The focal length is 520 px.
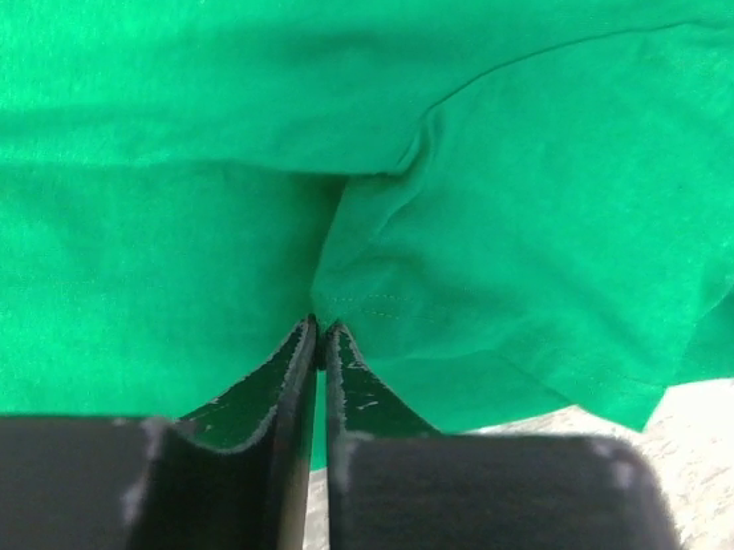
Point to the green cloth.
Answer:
(186, 149)

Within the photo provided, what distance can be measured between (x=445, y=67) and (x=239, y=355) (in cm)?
10.7

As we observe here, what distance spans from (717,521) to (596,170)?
9.78 inches

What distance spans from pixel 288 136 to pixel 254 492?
107mm

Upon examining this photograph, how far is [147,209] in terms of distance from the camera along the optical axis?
0.141 metres

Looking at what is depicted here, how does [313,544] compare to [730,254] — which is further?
[730,254]

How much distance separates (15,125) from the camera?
0.396ft

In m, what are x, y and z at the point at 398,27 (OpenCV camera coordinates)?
(0.008, -0.066, 0.139)

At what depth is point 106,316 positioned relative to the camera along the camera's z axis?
0.146 meters

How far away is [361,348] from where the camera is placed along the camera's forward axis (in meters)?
0.173

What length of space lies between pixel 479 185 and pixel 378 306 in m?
0.050

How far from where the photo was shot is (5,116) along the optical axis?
0.120 m

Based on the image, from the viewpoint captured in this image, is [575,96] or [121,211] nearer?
[121,211]

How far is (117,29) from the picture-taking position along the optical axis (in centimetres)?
12.1

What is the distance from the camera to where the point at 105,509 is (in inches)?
1.18

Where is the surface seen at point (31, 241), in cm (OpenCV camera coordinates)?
(-9.0, -0.9, 13.4)

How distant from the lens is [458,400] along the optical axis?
200 millimetres

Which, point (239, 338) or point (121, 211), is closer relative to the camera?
point (121, 211)
